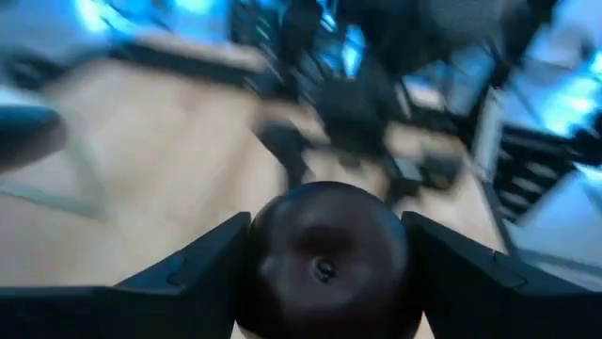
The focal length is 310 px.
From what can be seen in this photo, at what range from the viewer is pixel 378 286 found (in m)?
0.079

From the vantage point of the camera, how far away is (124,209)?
0.352 meters

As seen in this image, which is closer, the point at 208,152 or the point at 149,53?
the point at 208,152

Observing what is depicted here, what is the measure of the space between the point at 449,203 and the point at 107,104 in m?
0.560

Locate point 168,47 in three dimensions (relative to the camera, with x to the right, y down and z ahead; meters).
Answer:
(-0.283, -0.263, 0.638)

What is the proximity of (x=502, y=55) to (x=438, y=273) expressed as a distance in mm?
549

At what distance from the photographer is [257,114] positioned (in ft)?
1.772

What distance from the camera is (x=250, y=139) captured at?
48.3cm

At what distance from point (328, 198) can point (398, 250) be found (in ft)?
0.081

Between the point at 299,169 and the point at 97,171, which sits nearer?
the point at 299,169

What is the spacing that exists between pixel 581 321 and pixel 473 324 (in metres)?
0.026

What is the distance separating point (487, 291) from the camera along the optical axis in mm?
64

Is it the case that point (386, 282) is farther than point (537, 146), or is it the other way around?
point (537, 146)

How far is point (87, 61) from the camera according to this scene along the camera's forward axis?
578 mm

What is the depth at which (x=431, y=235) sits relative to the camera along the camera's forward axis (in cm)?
8.6

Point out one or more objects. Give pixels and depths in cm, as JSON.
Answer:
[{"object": "dark purple fruit", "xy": [324, 259], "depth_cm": 8.2}]

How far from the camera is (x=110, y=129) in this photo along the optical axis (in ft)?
1.469

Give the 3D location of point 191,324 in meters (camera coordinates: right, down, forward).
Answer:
(-0.022, 0.030, 0.060)
